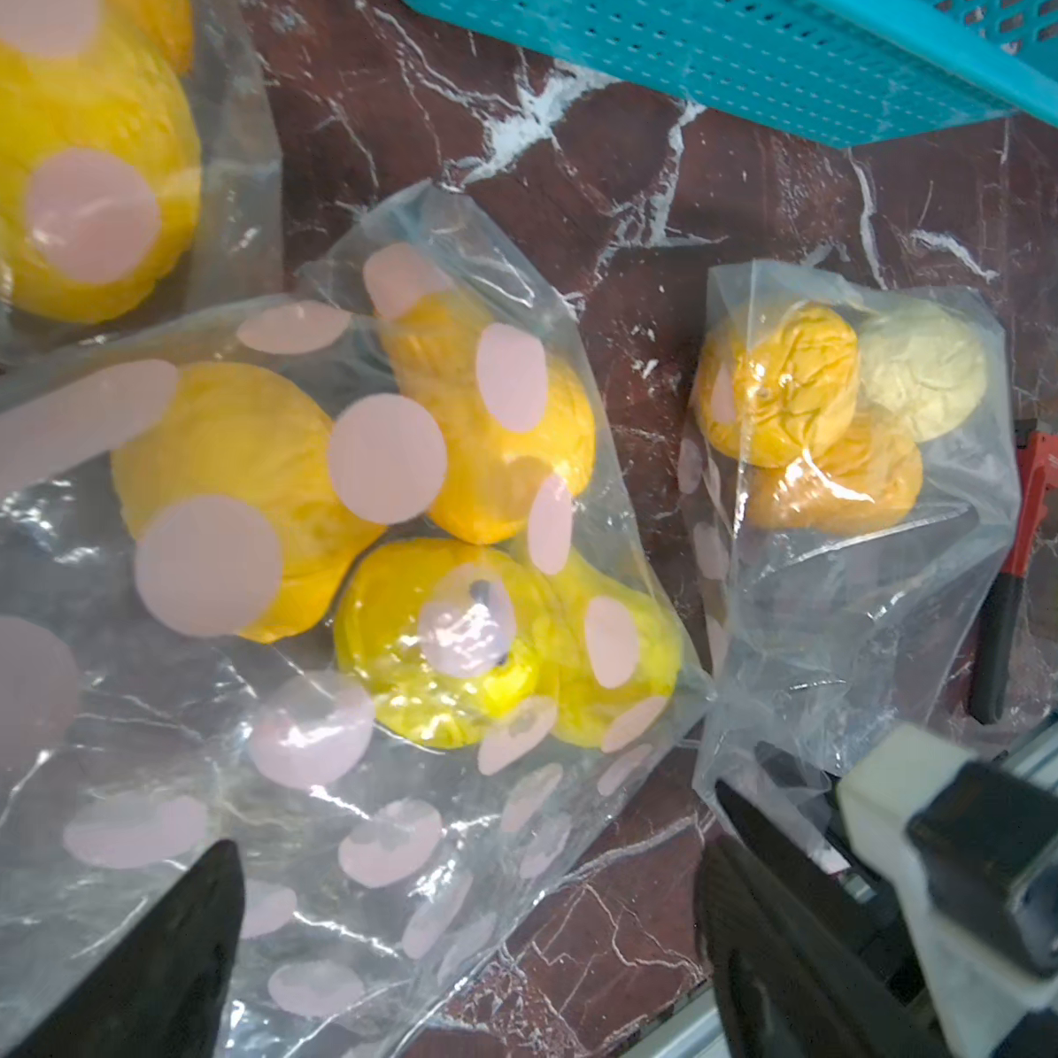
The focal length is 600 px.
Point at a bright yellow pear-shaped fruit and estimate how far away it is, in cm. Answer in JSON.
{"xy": [441, 640], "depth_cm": 13.6}
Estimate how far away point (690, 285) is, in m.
0.296
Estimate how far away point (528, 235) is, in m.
0.248
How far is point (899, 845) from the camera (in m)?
0.156
